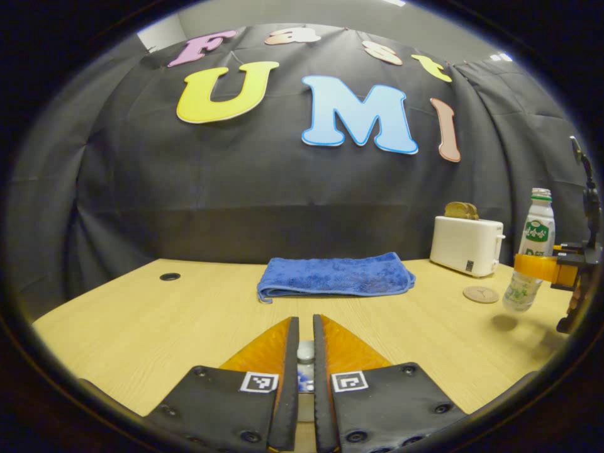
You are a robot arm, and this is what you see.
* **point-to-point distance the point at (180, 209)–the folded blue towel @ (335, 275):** 51.4 centimeters
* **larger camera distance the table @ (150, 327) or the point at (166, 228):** the point at (166, 228)
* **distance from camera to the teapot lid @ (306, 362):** 7.0 centimeters
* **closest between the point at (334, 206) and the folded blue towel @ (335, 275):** the folded blue towel @ (335, 275)
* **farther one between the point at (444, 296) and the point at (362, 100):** the point at (362, 100)
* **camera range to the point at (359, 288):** 39.4 centimeters
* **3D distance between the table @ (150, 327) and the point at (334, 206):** 55.6 centimeters
